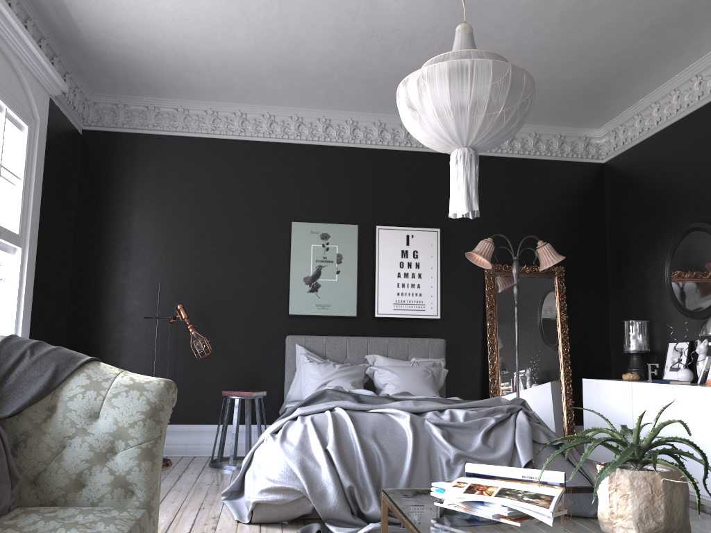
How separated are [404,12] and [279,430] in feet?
11.5

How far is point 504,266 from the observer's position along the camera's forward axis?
7262mm

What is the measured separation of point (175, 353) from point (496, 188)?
13.7 ft

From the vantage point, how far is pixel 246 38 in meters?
5.56

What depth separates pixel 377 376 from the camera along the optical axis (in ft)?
21.0

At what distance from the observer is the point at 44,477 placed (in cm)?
254

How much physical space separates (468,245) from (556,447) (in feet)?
10.9

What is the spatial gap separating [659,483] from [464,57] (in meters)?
2.39

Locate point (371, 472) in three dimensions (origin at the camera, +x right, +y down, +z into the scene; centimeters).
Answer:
(10, 126, 399)

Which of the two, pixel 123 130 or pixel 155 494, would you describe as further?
pixel 123 130

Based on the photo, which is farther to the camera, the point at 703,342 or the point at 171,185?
the point at 171,185

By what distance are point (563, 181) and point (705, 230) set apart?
2077 mm

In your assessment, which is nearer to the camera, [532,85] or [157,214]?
[532,85]

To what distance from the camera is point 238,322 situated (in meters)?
6.79

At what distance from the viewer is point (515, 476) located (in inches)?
78.5

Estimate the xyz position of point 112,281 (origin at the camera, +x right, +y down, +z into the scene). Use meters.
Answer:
(-2.63, 0.03, 6.66)

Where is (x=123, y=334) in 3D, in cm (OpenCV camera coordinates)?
(-249, 60, 661)

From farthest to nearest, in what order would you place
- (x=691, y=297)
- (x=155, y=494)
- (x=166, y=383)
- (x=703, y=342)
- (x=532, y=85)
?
(x=691, y=297), (x=703, y=342), (x=532, y=85), (x=166, y=383), (x=155, y=494)

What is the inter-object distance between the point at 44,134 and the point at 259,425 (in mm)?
3263

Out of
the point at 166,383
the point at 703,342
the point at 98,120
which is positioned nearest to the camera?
the point at 166,383

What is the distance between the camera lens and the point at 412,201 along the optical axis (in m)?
7.25

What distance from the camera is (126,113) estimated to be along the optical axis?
6.87 meters

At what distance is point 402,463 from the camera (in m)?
4.03
